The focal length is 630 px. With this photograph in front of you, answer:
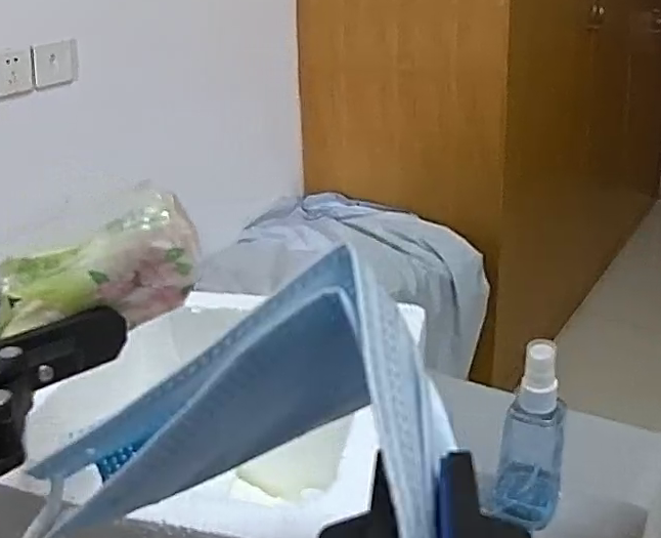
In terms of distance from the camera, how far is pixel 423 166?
59.24 inches

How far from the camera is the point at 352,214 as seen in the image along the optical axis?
1.588m

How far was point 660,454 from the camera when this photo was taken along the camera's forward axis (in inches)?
16.57

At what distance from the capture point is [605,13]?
1.821m

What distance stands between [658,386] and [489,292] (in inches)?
28.38

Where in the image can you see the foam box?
(299,457)

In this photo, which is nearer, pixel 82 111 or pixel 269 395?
pixel 269 395

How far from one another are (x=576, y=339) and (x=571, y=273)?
0.232 meters

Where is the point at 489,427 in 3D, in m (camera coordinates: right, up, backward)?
(0.126, -0.127, -0.479)

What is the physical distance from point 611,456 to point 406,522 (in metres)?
0.409

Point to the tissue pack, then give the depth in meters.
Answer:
(104,262), 0.193 meters

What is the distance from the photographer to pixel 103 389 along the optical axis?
11.94 inches

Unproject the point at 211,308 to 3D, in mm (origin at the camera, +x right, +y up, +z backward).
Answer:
(-67, -22, -349)

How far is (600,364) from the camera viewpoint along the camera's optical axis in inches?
73.64

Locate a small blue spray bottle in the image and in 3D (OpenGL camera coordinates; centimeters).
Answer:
[532,440], at (12.1, -10.4, -35.6)

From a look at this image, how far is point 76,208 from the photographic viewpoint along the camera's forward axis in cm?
120.2

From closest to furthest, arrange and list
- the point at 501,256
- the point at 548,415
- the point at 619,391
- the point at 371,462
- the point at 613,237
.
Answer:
the point at 371,462 → the point at 548,415 → the point at 501,256 → the point at 619,391 → the point at 613,237

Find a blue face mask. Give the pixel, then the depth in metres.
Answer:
[256,397], 0.132 metres

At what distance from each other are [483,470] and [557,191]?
144.5cm

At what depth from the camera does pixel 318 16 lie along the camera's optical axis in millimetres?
1541

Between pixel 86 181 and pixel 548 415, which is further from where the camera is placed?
pixel 86 181
